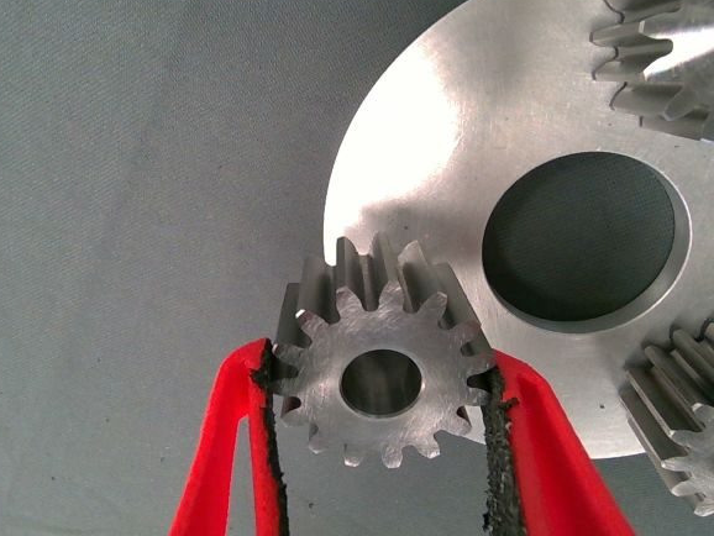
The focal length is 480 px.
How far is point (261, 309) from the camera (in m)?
0.15
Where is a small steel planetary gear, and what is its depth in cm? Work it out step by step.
Location: (381, 345)
Endpoints: (278, 334), (485, 370)
Span in pixels = √((485 - 278)² + (370 - 334)²) = 210 px
Actual span ≈ 3.8 cm
Distance from the camera = focal length · actual span / span in pixels = 480 · 3.8 / 210 = 8.7 cm
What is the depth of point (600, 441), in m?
0.14
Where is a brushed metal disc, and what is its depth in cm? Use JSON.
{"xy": [493, 96], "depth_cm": 11.5}
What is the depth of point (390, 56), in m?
0.12
